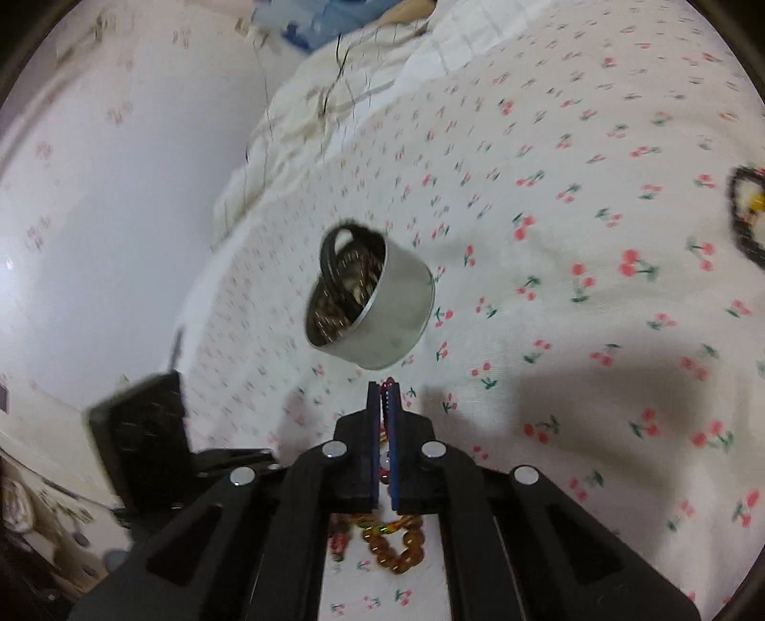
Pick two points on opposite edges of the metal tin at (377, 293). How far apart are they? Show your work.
True size ~ 8.9 cm
Edges: (338, 357), (405, 250)
Size in pixels = sqrt((405 - 338)**2 + (357 - 250)**2) = 126 px
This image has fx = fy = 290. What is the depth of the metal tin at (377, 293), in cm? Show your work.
Distance = focal length * true size / size in pixels = 290 * 8.9 / 126 = 20.5 cm
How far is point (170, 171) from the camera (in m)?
0.684
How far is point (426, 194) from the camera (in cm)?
25.2
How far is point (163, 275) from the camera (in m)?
0.690
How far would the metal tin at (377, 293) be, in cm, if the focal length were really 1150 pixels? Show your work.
Distance = focal length * true size / size in pixels = 1150 * 8.9 / 126 = 81.2 cm
